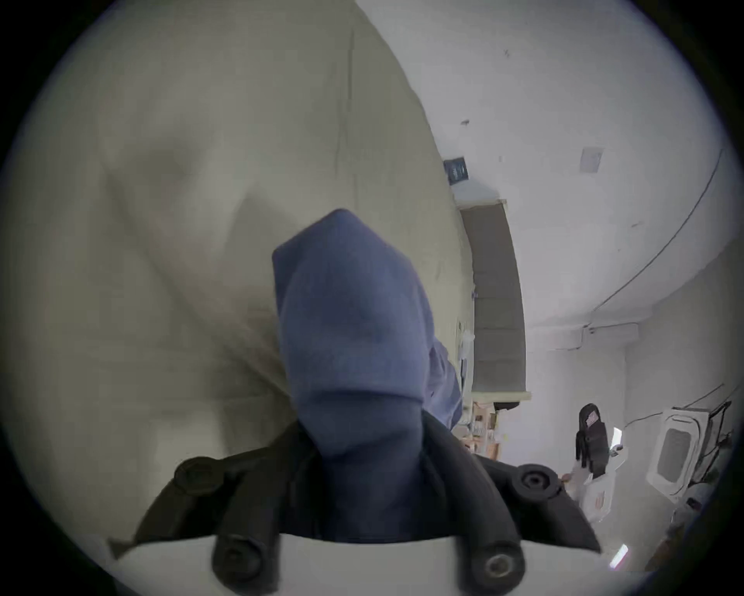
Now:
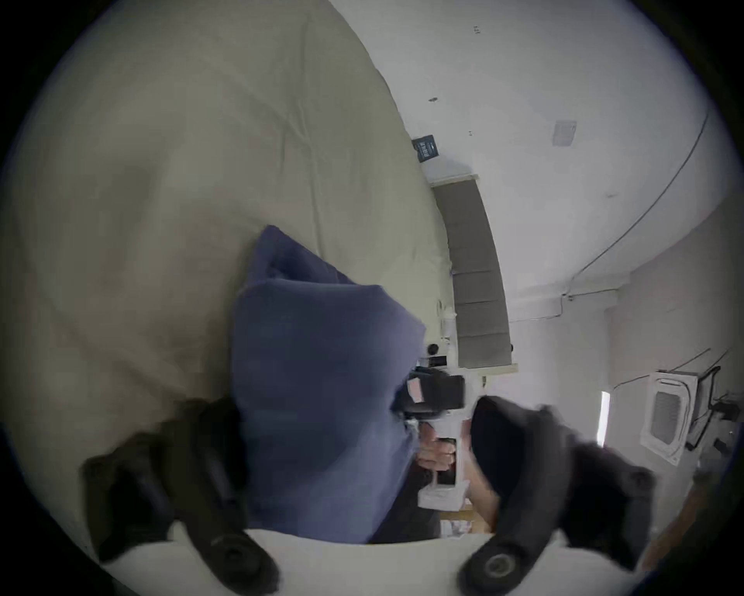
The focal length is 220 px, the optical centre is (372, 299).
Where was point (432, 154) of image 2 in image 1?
[462, 177]
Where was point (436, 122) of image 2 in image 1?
[467, 144]
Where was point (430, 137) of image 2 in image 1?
[461, 160]
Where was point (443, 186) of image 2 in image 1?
[471, 209]
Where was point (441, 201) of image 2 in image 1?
[468, 223]
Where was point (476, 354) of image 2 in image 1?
[491, 380]
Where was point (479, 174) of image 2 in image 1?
[506, 198]
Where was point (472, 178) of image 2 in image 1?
[500, 203]
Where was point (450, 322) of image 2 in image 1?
[468, 344]
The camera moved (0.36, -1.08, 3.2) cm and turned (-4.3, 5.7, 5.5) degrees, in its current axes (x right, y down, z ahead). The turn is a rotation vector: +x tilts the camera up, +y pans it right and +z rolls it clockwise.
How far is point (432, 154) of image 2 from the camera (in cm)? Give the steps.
In image 1: (462, 177)
Lens distortion: too large to triangulate
Depth: about 108.7 cm
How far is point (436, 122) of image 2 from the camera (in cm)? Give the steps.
In image 1: (467, 144)
Lens distortion: too large to triangulate
Depth: about 86.6 cm
